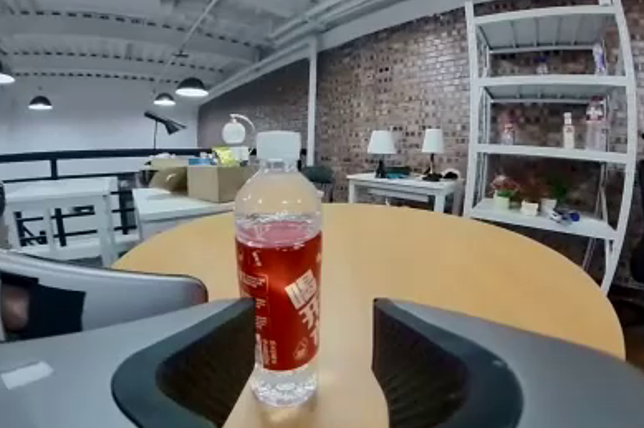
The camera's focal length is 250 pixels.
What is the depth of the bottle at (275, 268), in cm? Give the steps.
Physical size ≈ 5.6 cm
Edge pixels: (239, 268), (320, 268)
Apparent size = 320 - 239 = 81 px
Distance = focal length × physical size / apparent size = 250 × 5.6 / 81 = 17.3 cm
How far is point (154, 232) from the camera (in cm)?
76.4
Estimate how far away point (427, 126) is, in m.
2.330
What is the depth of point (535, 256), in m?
0.440
